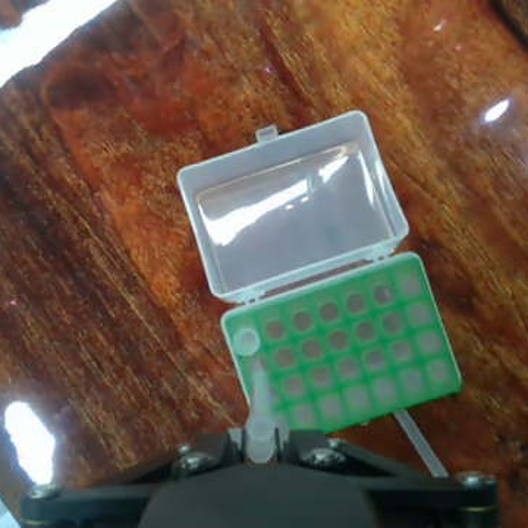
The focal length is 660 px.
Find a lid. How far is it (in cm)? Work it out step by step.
Position in the image: (291, 203)
Endpoints: (196, 235), (385, 172)
Size in pixels = √((385 − 196)² + (235 − 172)²) = 199 px
Actual size ≈ 14.8 cm
Depth = focal length × actual size ÷ size in pixels = 660 × 14.8 ÷ 199 = 49.1 cm
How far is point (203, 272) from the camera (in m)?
0.524
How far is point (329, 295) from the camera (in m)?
0.390
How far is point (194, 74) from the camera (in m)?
0.521
